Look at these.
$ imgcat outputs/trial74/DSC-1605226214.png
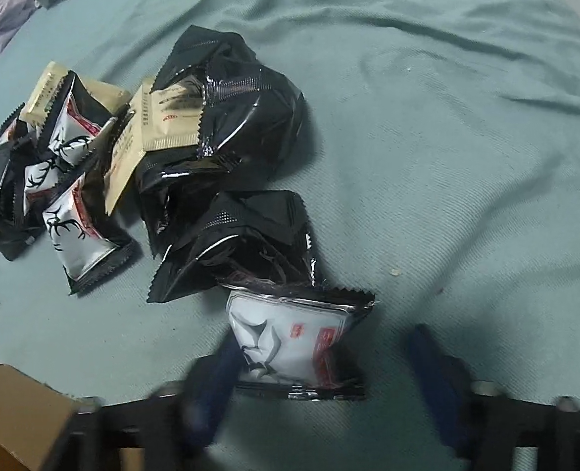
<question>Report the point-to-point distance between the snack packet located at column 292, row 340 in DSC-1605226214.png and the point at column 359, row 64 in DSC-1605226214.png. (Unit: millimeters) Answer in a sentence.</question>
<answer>I get 152 mm.</answer>
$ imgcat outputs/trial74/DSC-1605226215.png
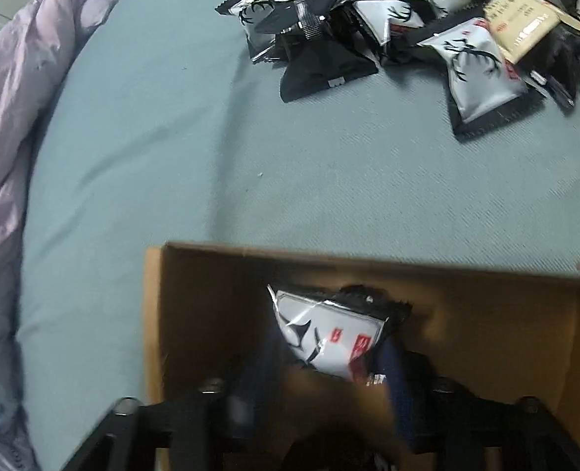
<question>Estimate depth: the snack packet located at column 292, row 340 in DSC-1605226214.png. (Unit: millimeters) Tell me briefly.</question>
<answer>Maybe 97 mm.</answer>
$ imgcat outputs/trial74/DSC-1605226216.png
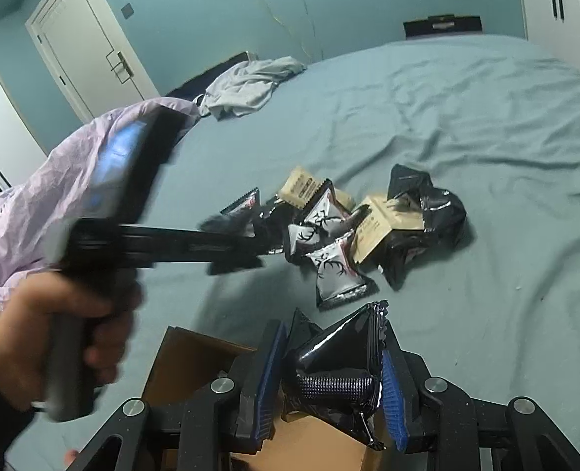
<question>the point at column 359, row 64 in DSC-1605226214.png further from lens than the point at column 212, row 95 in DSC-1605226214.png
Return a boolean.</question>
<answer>True</answer>
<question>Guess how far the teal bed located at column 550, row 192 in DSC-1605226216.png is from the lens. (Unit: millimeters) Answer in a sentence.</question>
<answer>I'd estimate 233 mm.</answer>
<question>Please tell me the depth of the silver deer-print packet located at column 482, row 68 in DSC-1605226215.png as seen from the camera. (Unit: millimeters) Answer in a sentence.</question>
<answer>I'd estimate 106 mm.</answer>
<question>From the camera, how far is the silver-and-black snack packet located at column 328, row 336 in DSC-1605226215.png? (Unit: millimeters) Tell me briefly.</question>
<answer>Somewhere near 96 mm.</answer>
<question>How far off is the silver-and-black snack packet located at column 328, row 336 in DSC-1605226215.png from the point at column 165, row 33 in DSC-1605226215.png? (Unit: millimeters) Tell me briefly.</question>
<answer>Just about 356 mm.</answer>
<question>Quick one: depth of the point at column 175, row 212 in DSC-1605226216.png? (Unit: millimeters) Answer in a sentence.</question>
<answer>I'd estimate 516 mm.</answer>
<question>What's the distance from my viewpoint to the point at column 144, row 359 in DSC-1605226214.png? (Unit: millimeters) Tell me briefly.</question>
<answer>126 mm.</answer>
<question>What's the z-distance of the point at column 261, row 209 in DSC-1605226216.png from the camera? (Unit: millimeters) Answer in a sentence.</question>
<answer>That's 349 mm.</answer>
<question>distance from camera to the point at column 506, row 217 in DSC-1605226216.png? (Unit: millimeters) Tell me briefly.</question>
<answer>Maybe 243 mm.</answer>
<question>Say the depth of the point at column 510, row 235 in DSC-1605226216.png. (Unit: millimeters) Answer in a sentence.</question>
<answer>I'd estimate 229 mm.</answer>
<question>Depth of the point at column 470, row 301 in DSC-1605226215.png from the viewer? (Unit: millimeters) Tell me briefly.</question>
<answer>Depth: 115 mm.</answer>
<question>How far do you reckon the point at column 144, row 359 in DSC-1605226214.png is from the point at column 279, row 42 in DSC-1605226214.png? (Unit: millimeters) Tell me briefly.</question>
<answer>196 mm</answer>
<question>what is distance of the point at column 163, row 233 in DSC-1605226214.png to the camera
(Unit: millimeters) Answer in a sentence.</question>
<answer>The depth is 129 mm.</answer>
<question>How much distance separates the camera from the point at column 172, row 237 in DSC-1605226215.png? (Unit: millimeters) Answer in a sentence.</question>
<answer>It's about 191 mm away.</answer>
